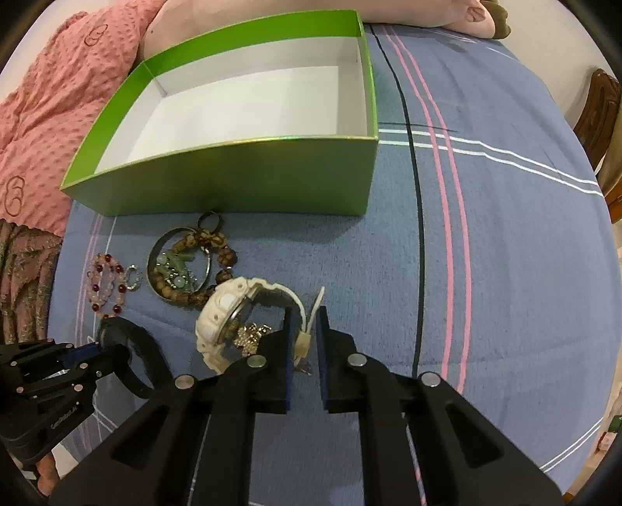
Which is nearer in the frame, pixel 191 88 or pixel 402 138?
pixel 402 138

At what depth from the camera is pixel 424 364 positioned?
12.4 cm

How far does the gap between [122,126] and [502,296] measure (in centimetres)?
41.2

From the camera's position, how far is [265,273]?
15.5 centimetres

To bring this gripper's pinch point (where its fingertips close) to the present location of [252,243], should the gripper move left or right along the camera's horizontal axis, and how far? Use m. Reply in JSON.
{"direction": "left", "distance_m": 0.039}

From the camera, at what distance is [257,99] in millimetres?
205

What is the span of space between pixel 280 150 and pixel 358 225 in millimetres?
78

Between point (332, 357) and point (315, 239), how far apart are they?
0.089 meters

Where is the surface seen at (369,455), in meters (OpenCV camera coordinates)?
(0.015, 0.050, 0.042)

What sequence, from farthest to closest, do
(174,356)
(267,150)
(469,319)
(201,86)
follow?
(201,86)
(174,356)
(469,319)
(267,150)

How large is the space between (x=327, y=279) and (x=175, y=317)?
0.115 meters

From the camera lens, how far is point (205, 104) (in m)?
0.219

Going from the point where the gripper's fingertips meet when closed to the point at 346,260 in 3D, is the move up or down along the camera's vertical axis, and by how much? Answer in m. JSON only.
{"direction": "up", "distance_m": 0.032}

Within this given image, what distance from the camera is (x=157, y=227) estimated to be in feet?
0.593

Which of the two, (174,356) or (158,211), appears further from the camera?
(158,211)

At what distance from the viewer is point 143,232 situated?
18.2 centimetres

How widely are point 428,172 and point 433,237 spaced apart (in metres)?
0.053

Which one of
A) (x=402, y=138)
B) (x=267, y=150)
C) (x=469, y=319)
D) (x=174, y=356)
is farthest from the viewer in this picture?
(x=402, y=138)

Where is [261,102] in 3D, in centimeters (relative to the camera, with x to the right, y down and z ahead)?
(-4.7, -15.3, 20.3)

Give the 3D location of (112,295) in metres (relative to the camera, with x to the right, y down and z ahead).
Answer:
(-0.187, 0.040, 0.171)

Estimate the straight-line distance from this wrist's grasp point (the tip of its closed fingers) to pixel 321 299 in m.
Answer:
0.020

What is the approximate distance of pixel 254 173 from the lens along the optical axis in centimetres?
11.9

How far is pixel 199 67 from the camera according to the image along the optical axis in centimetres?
21.2

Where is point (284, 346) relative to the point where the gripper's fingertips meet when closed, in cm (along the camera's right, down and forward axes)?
(-1.0, 0.0, -4.0)

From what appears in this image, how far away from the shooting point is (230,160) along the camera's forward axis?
4.23 inches

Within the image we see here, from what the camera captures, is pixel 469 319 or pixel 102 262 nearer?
pixel 469 319

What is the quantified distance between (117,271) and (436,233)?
0.885 ft
